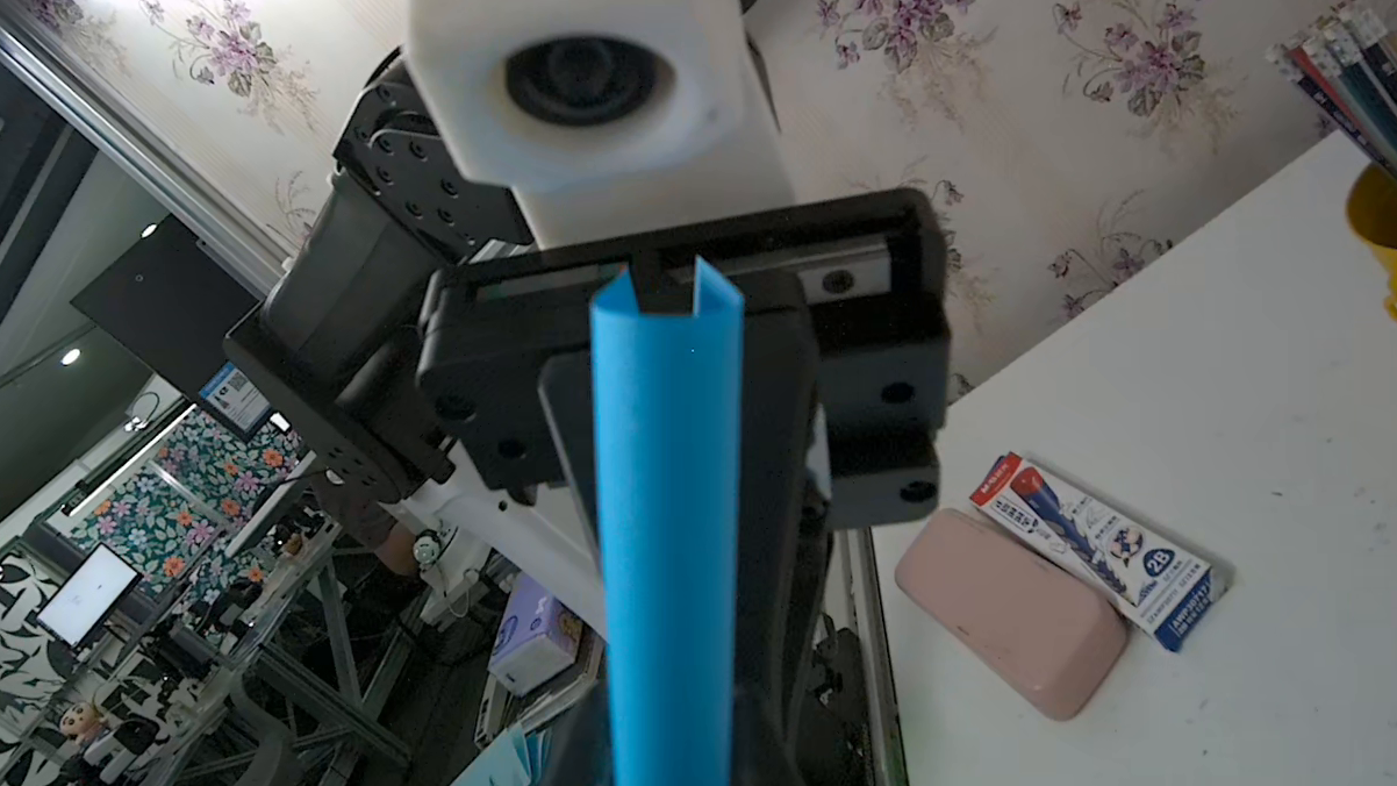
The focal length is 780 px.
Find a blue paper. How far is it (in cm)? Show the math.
Position in the image: (682, 669)
Edge pixels: (608, 620), (733, 620)
Size in pixels = 733 - 608 = 125 px
Actual size ~ 1.0 cm
Distance from the camera = focal length * actual size / size in pixels = 780 * 1.0 / 125 = 6.2 cm
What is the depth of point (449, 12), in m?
0.083
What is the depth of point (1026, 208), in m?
0.695
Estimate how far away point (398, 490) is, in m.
0.424
